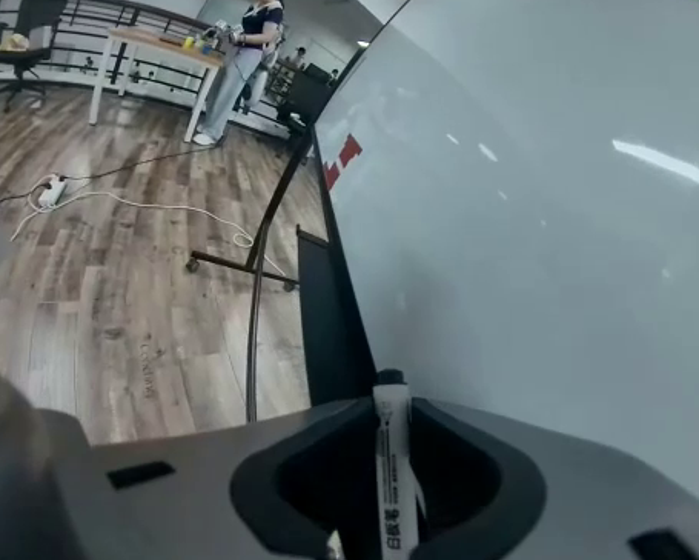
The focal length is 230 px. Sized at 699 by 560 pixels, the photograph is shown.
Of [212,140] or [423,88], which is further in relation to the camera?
[212,140]

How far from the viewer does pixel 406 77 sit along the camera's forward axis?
26.1 cm

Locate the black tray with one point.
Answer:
[334, 323]

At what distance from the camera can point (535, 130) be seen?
0.10 metres

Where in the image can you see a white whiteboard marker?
(390, 491)

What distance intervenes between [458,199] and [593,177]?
3.27 inches

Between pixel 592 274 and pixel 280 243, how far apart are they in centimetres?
182.7

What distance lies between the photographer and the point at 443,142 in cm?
16.3

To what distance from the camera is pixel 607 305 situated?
0.184 ft

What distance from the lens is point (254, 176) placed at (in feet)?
7.17

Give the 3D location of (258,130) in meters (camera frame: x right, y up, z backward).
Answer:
(-1.321, 2.064, -2.912)

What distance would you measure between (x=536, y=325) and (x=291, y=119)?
3.57 meters

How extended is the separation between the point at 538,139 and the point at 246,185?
2.31 metres

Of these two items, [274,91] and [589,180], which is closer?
[589,180]

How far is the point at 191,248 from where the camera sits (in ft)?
4.20

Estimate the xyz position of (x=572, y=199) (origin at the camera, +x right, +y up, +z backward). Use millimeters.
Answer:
(100, 39, -74)

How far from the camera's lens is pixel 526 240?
95mm

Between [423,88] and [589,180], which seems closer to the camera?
[589,180]

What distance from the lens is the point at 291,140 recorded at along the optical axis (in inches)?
122.33
